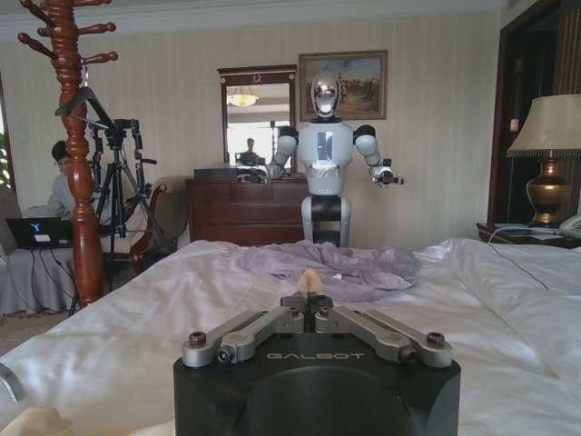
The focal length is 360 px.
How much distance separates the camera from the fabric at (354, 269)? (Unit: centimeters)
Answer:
109.0
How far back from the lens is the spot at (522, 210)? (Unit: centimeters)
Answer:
310.8
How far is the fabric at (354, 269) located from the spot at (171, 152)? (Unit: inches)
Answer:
116.2
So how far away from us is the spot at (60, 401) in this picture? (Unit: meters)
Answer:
0.556
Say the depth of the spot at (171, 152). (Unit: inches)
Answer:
140.4
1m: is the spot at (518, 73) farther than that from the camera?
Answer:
yes
